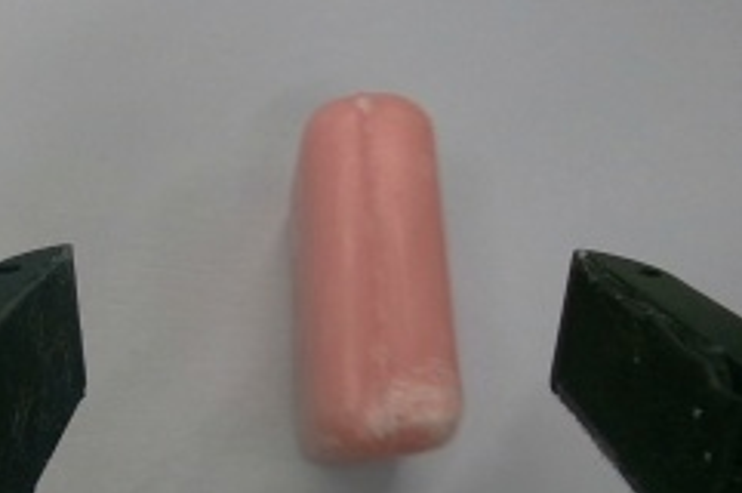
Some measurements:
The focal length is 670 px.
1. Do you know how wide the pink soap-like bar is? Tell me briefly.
Roughly 3.2 cm.
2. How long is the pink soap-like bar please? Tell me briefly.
Roughly 7.7 cm at its longest.
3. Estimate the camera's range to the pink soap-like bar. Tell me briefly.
Roughly 12.8 cm.
